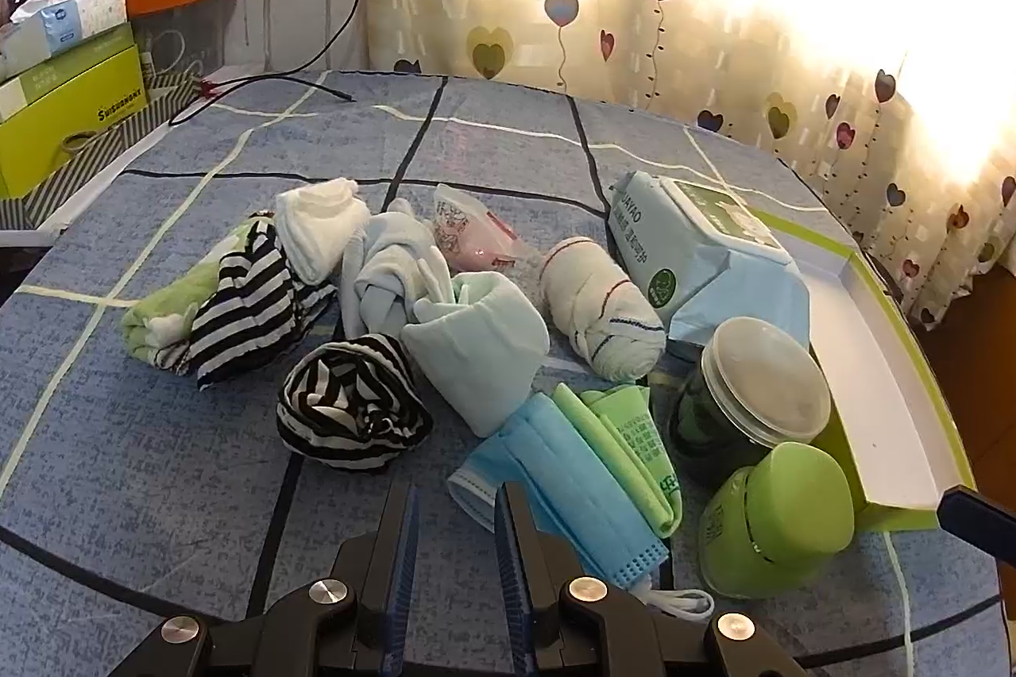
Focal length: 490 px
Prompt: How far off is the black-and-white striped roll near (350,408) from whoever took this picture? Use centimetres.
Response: 19.7 cm

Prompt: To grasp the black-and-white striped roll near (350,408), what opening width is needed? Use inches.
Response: 2.4 in

